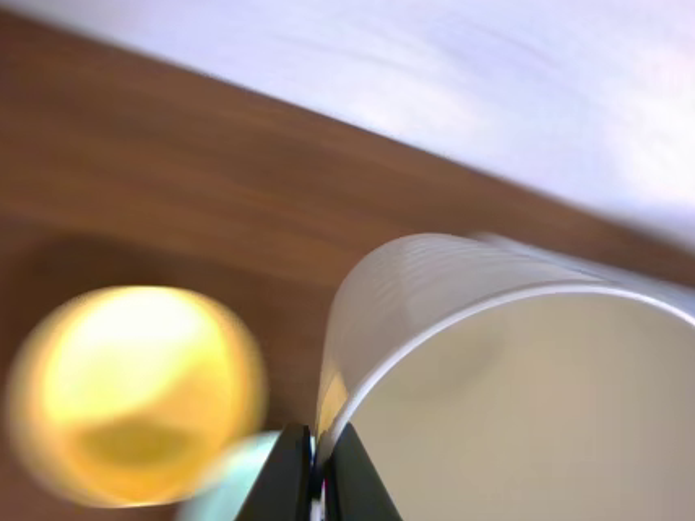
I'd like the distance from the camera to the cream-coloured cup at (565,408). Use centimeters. 14.7
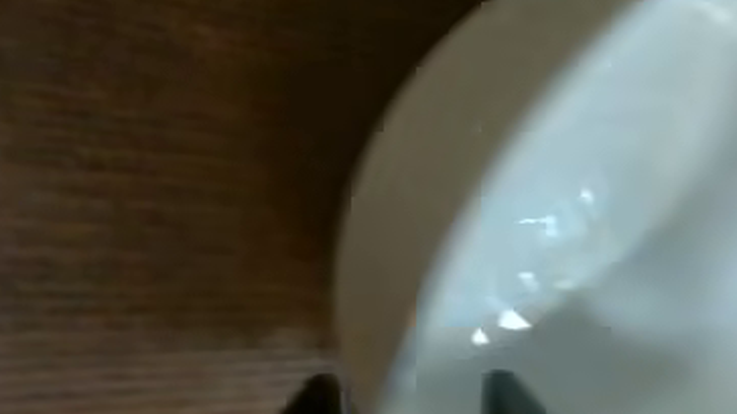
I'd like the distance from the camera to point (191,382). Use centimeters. 10.8
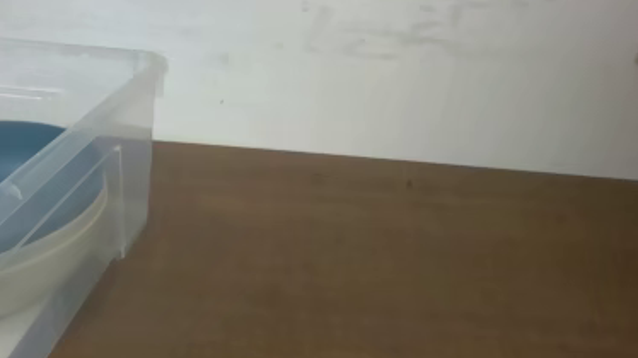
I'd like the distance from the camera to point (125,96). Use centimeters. 33.2
